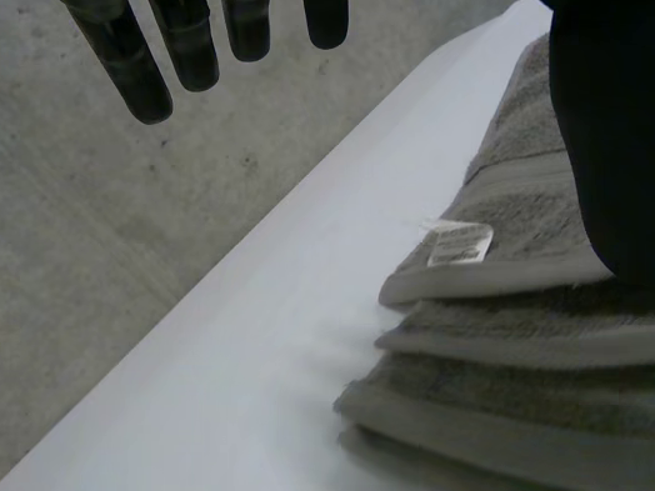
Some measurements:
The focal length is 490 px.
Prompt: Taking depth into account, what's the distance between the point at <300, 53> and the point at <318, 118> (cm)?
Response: About 10.4 centimetres.

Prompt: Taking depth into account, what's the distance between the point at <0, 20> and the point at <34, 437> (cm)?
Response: About 48.1 centimetres.

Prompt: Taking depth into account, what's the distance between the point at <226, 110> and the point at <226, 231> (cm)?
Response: About 17.3 centimetres.

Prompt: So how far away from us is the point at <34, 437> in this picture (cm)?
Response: About 57.2 centimetres.

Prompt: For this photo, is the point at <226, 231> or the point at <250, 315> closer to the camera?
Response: The point at <250, 315>.

